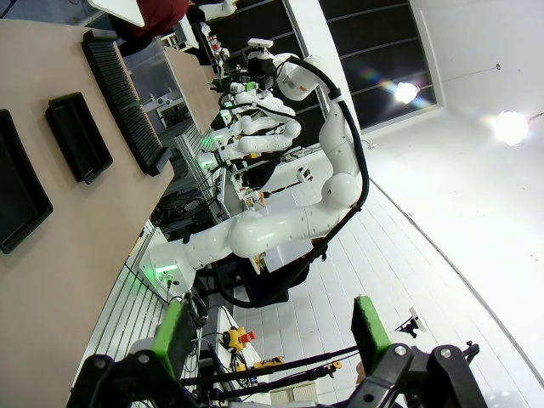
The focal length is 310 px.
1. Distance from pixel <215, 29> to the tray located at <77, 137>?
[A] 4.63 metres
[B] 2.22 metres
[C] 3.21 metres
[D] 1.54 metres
[A]
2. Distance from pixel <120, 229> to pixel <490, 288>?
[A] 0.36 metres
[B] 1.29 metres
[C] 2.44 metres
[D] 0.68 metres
[C]
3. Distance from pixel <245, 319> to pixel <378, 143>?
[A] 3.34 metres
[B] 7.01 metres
[A]
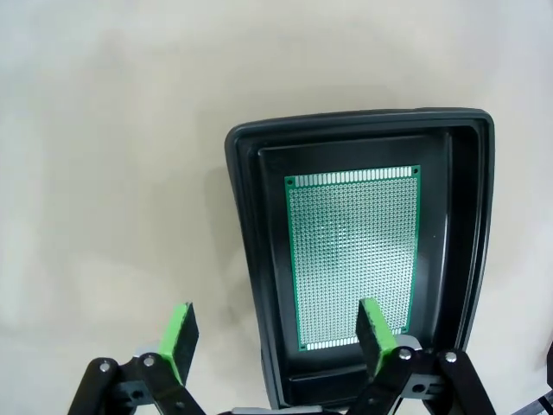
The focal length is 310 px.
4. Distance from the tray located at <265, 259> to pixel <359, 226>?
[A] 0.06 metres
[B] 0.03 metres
[A]
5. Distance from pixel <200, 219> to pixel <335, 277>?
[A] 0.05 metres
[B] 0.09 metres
[B]
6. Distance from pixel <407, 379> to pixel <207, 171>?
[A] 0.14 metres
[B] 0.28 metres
[A]
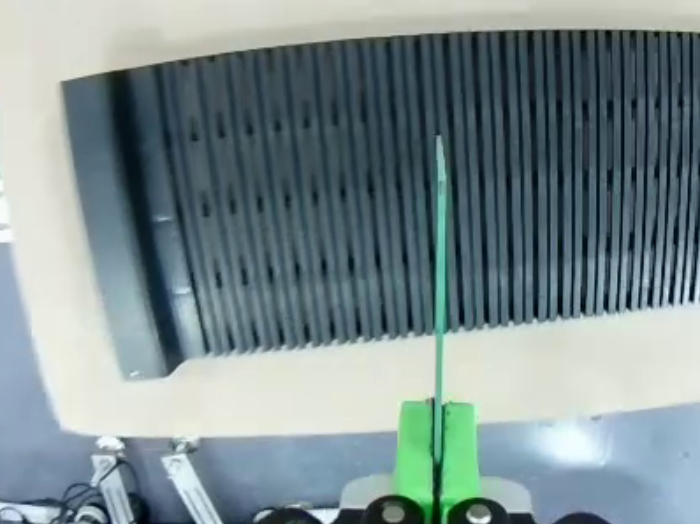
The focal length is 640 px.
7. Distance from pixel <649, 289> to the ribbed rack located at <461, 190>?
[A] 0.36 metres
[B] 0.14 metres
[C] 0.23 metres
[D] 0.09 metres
[B]
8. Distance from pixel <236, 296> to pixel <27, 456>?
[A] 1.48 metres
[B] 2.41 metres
[A]
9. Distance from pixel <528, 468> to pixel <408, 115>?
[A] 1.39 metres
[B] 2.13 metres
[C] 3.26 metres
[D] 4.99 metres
[A]
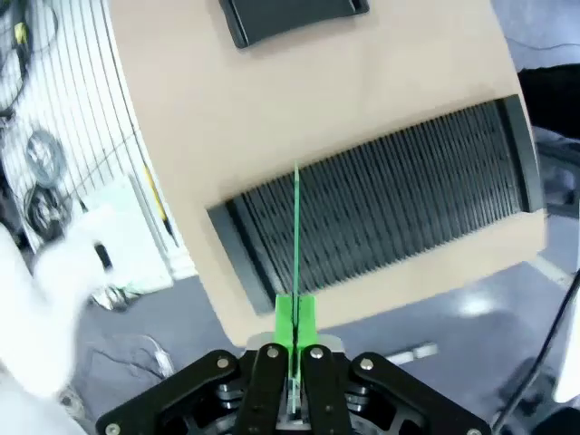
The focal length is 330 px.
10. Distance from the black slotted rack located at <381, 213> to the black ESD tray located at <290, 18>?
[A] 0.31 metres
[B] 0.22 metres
[A]
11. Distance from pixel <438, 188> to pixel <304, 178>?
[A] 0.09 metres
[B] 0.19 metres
[B]
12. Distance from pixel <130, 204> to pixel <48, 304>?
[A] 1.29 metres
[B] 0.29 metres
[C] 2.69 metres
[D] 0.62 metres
[B]
